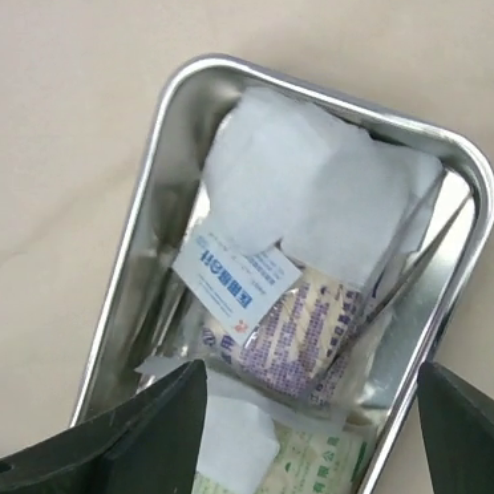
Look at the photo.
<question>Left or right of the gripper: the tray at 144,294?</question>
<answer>Left.</answer>
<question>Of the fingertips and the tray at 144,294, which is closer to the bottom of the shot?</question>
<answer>The fingertips.</answer>
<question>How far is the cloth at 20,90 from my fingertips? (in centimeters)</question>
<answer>29 cm.</answer>
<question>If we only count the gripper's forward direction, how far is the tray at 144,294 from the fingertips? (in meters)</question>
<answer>0.10 m.</answer>
